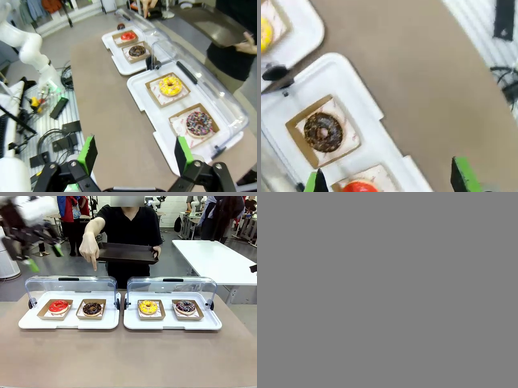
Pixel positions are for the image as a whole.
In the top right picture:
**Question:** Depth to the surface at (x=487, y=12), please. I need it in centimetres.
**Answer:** approximately 61.2 centimetres

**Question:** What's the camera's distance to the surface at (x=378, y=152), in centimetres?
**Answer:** approximately 48.7 centimetres

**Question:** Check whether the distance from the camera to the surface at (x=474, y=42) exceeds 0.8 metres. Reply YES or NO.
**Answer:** NO

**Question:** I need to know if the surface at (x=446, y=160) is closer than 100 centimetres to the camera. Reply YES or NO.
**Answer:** YES

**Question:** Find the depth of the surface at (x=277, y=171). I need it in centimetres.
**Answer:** approximately 47.1 centimetres

